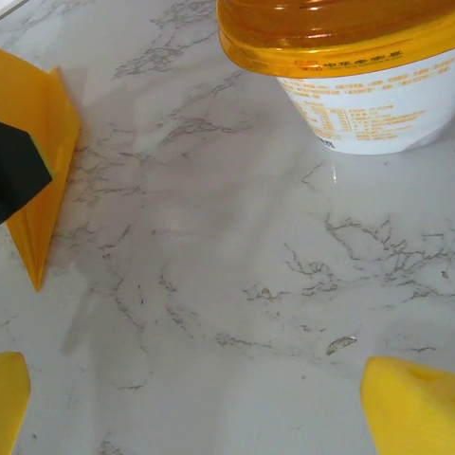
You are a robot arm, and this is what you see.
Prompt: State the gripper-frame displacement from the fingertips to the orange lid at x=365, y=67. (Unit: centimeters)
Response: Right: 4.9 centimeters, up: 7.0 centimeters, forward: 4.9 centimeters

